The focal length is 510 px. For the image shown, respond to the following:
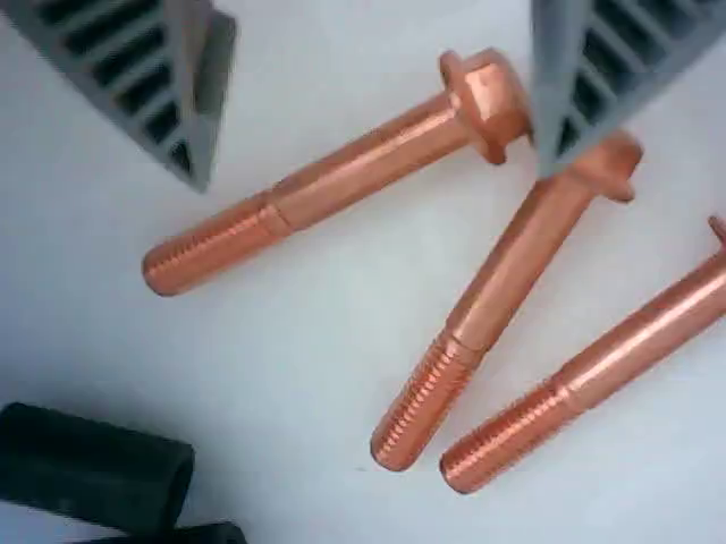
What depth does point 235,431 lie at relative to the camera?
0.167m

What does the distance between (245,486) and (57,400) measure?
0.216ft

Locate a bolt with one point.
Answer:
(328, 188)

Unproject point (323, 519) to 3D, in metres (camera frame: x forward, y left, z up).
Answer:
(0.165, 0.009, -0.081)

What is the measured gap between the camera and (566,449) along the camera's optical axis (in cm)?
17.0

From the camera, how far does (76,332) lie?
16.8cm

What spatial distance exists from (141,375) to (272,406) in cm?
4.4

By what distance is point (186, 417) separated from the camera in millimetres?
167

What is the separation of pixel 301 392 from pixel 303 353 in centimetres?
1.3

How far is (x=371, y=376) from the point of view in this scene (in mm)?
170

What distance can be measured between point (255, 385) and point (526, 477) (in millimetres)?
94

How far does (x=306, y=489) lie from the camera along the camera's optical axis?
0.166 metres

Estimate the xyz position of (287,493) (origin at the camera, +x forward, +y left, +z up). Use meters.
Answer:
(0.166, 0.020, -0.073)

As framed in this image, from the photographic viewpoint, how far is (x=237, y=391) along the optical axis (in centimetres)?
16.9

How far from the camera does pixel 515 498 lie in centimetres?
16.9
